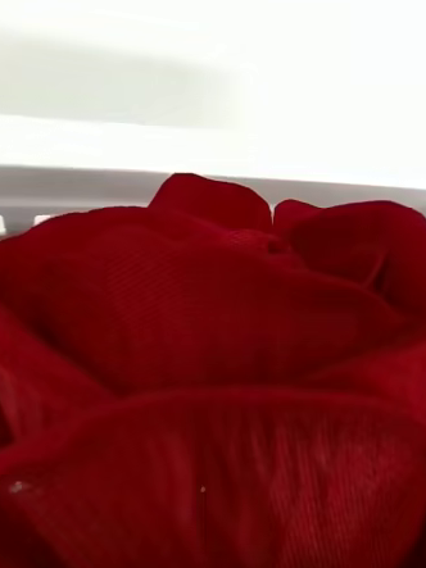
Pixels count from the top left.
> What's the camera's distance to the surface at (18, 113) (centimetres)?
26.0cm
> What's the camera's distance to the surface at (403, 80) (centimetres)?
34.6cm
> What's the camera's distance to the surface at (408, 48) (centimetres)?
35.0cm
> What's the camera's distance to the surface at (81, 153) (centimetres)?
15.3cm
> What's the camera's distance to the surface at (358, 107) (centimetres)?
33.1cm
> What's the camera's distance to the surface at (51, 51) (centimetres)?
26.9cm
